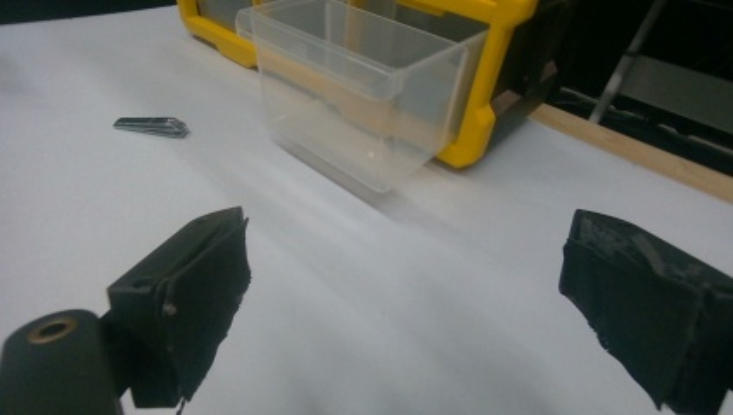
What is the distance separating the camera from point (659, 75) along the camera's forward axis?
4.215 ft

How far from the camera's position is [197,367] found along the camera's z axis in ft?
0.228

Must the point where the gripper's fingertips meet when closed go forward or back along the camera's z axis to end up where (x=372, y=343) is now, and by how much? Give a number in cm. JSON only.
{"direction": "forward", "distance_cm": 6.9}

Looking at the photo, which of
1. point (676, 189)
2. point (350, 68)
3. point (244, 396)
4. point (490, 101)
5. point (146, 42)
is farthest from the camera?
point (146, 42)

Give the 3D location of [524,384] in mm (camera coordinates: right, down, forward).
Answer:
(73, 82, 172)

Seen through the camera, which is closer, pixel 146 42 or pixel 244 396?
pixel 244 396

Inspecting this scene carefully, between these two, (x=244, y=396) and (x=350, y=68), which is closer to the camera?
(x=244, y=396)

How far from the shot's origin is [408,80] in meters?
0.185

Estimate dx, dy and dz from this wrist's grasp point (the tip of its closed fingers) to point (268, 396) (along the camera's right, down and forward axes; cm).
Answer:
(-5.0, 7.4, 4.7)

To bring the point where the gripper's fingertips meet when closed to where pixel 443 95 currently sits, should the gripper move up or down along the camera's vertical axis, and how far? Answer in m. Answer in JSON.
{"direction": "up", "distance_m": 0.073}

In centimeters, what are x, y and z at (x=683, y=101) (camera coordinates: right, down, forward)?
(109.2, -36.3, 128.0)

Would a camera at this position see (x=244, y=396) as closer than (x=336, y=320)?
Yes

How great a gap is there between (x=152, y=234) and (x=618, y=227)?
228 millimetres

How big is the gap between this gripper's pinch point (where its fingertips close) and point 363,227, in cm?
12.8

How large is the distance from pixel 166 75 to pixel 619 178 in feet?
1.399

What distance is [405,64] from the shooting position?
24.8cm

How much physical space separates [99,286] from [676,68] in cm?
166.1

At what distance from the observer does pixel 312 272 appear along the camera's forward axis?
0.689ft

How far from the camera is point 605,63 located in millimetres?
1350

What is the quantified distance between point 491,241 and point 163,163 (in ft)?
0.770

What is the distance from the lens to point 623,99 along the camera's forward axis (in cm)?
139.5

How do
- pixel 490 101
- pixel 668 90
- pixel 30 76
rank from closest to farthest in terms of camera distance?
1. pixel 490 101
2. pixel 30 76
3. pixel 668 90

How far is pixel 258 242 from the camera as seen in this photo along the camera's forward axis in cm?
22.2

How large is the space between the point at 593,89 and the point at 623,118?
16.2cm

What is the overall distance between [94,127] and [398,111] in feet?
0.831

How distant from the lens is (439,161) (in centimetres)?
30.3

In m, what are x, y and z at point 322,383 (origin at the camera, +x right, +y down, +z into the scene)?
(-0.019, 0.078, 0.165)
